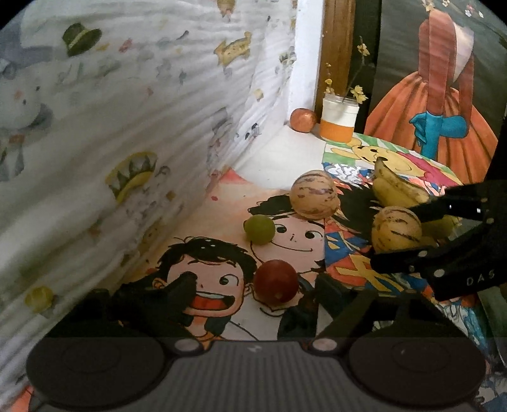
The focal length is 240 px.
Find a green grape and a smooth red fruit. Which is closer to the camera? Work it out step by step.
Green grape: pixel (259, 228), depth ≈ 20.0 cm
Smooth red fruit: pixel (275, 279), depth ≈ 14.5 cm
Depths: 14.5 < 20.0
Closer to the camera: smooth red fruit
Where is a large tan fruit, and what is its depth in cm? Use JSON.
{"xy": [314, 198], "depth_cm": 21.4}
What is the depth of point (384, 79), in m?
0.596
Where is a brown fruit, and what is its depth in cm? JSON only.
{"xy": [303, 119], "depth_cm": 50.0}
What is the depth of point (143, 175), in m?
0.115
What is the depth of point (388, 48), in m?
0.524
